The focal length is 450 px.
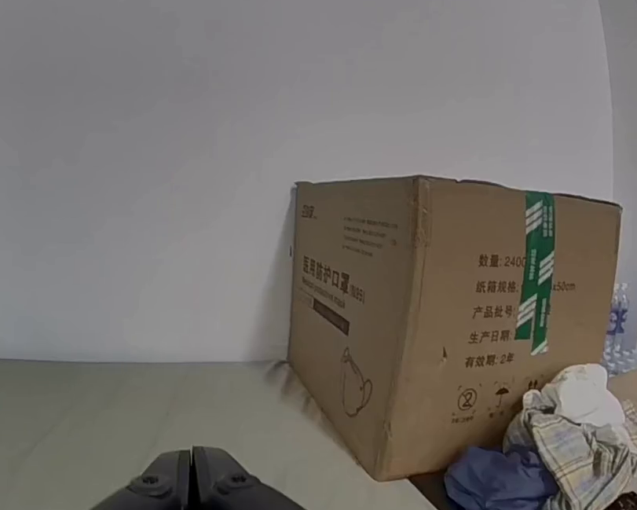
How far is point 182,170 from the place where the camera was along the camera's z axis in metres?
1.119

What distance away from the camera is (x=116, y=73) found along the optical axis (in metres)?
1.023

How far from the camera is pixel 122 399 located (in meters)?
0.876

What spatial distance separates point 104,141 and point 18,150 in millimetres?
239

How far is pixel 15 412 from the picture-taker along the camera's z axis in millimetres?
723

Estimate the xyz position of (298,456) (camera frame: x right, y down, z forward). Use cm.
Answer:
(-2.2, 36.1, 75.5)

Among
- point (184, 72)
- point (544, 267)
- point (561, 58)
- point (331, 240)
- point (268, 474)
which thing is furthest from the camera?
point (561, 58)

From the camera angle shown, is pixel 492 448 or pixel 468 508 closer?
pixel 468 508

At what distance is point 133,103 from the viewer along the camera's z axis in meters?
1.049

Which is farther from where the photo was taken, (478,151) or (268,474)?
(478,151)

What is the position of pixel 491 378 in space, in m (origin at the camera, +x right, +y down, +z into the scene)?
(0.312, 0.210, 0.746)

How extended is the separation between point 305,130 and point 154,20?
1.684ft

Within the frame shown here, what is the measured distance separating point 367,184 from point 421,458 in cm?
49.2

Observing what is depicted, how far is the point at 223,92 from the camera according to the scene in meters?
1.128

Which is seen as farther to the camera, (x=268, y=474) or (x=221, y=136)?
(x=221, y=136)

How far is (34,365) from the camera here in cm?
96.8

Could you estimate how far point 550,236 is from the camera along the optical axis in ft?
2.477

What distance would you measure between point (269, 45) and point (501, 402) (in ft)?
3.399

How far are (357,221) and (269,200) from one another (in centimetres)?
42.1

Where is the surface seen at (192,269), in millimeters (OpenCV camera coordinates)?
(-337, 40, 1162)

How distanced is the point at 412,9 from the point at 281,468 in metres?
1.327

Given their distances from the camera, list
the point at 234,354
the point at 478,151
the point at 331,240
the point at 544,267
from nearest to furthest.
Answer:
1. the point at 544,267
2. the point at 331,240
3. the point at 234,354
4. the point at 478,151

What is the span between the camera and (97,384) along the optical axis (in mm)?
925
